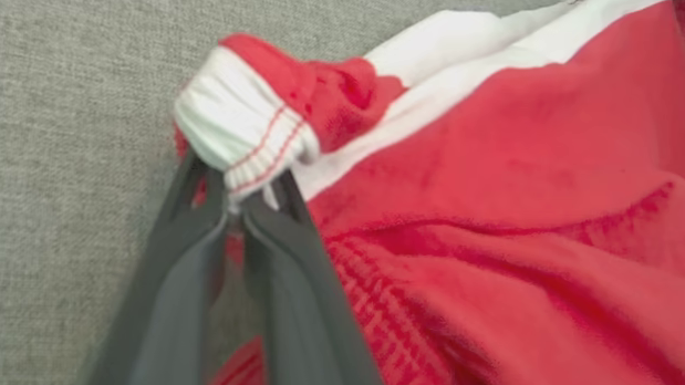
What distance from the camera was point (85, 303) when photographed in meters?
0.11

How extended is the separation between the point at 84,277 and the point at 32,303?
0.01 meters

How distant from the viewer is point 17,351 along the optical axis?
9.6 cm

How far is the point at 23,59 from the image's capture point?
0.372ft

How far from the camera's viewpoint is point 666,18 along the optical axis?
0.901 feet

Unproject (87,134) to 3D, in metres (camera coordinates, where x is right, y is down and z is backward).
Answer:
(-0.059, -0.013, -0.117)

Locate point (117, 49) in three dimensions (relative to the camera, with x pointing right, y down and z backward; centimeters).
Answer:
(-5.8, -3.7, -12.9)

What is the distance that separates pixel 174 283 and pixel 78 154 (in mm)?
64

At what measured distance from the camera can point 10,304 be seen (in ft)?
0.32

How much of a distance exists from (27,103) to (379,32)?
0.13m

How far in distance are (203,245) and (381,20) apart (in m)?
0.15

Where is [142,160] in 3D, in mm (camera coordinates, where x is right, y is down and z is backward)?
(-48, -7, -123)

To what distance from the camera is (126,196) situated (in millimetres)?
118

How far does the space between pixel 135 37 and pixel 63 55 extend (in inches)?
0.84

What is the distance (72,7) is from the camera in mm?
126

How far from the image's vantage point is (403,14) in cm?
20.9

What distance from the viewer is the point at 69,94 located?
0.12m
